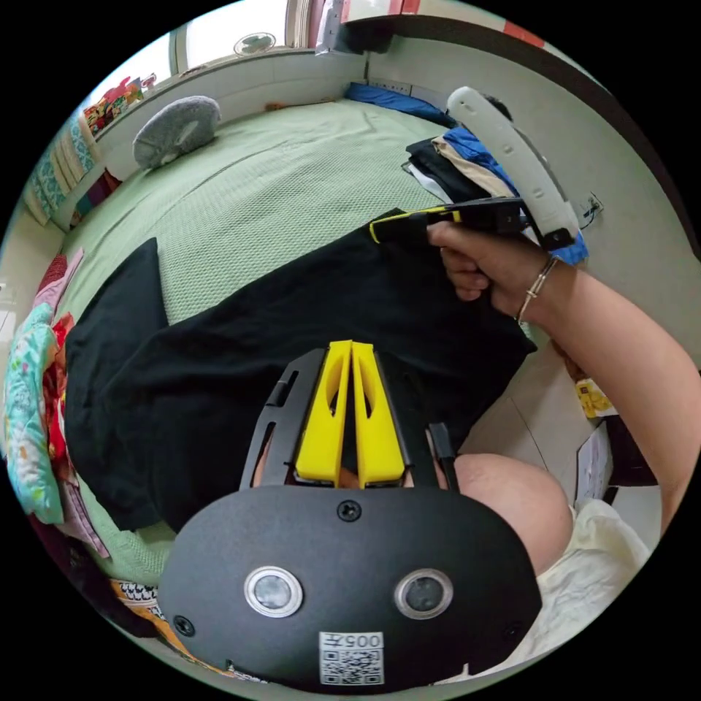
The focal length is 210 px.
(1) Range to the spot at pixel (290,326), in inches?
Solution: 9.8
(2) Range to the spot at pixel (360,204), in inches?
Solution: 13.1
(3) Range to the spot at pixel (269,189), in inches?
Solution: 13.2
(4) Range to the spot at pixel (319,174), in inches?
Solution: 14.1
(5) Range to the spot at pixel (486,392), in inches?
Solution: 10.5
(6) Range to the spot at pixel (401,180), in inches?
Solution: 14.2
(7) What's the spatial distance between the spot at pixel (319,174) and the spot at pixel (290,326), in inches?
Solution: 15.6
